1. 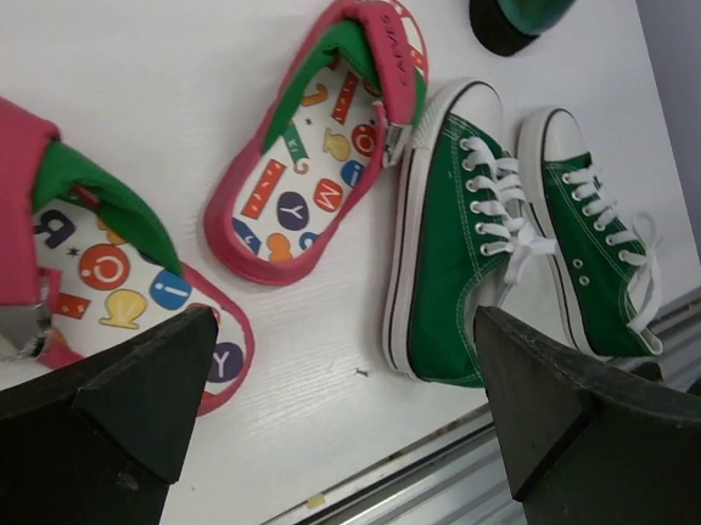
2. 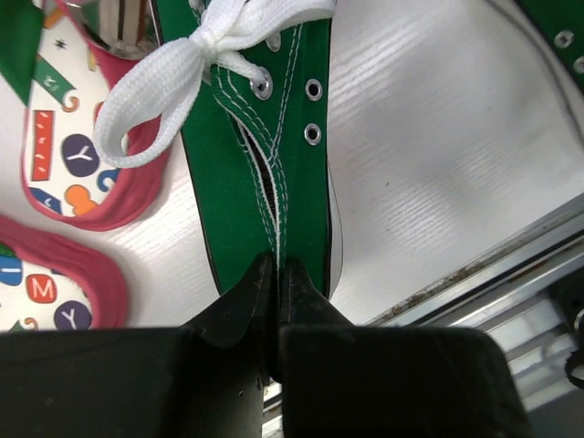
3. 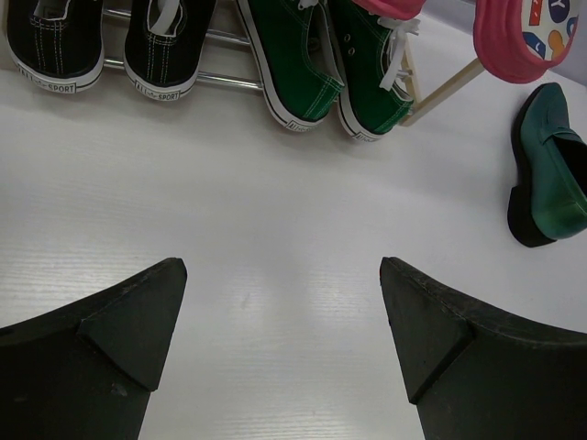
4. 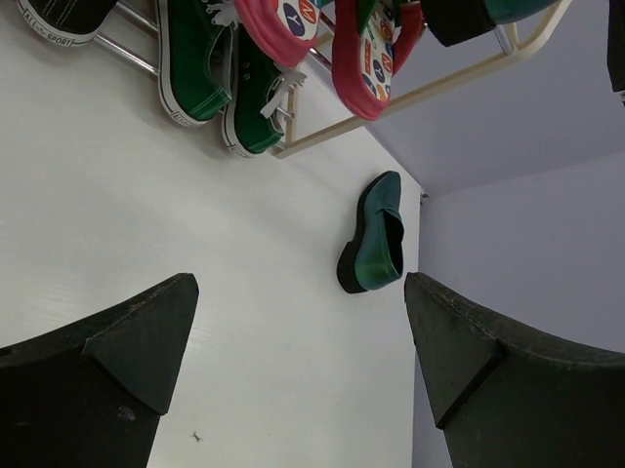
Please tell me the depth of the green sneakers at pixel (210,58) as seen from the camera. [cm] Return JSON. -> {"result_cm": 44.8}
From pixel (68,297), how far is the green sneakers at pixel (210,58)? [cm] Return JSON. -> {"result_cm": 30.3}
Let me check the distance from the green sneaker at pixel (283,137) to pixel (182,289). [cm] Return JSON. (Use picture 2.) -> {"result_cm": 17.8}
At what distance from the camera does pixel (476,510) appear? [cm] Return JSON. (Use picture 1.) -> {"result_cm": 41.4}
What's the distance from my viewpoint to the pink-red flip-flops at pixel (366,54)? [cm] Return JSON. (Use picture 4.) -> {"result_cm": 40.3}
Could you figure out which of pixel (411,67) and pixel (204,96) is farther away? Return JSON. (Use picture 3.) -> {"result": "pixel (411,67)"}
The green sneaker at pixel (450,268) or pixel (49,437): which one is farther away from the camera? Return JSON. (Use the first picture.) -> {"result": "green sneaker at pixel (450,268)"}
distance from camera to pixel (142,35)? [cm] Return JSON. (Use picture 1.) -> {"result_cm": 32.4}
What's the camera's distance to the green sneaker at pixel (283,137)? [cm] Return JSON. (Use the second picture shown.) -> {"result_cm": 13.2}
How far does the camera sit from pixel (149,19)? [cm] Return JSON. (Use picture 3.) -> {"result_cm": 28.5}
